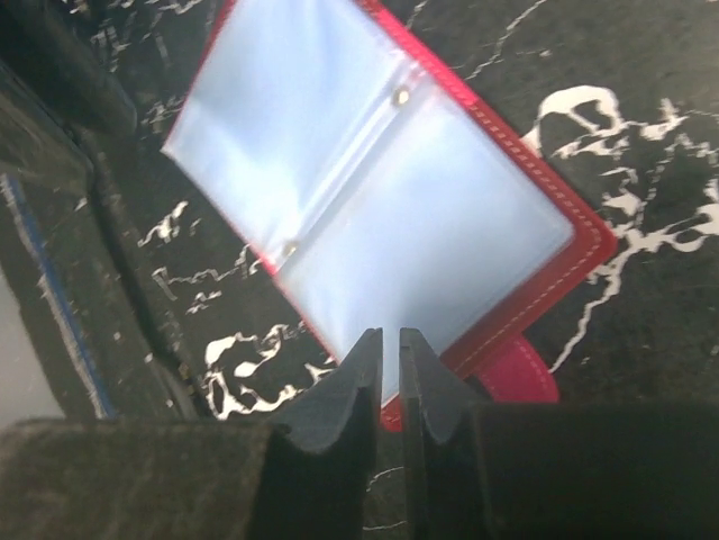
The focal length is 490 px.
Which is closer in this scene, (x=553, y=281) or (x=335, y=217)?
(x=553, y=281)

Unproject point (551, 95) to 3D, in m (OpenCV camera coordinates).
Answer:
(0.053, -0.049, 0.132)

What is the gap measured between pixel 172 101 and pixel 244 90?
0.059 m

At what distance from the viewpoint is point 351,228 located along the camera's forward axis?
6.69 inches

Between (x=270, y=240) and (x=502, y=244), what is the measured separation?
0.309 feet

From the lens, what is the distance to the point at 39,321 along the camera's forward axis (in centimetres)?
33.3

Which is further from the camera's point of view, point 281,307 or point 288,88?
point 281,307

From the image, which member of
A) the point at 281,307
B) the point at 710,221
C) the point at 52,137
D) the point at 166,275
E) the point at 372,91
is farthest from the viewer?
the point at 166,275

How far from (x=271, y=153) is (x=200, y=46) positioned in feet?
0.210

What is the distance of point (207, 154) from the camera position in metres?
0.200

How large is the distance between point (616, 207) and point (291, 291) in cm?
11.8

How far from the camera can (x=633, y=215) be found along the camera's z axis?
12.5 centimetres

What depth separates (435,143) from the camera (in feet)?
0.478

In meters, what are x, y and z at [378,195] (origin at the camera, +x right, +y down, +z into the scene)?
(0.006, -0.025, 0.161)

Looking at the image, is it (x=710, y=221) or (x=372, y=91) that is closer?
(x=710, y=221)

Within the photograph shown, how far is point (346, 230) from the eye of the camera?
0.171 m

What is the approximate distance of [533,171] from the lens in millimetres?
134

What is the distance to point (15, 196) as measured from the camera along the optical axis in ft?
1.060

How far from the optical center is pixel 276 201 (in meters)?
0.187

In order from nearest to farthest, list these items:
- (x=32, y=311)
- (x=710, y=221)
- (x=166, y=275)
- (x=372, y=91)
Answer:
(x=710, y=221) → (x=372, y=91) → (x=166, y=275) → (x=32, y=311)

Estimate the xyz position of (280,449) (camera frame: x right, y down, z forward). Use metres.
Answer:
(-0.006, 0.013, 0.036)

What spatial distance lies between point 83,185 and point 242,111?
0.062 meters

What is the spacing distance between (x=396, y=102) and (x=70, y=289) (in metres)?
0.251
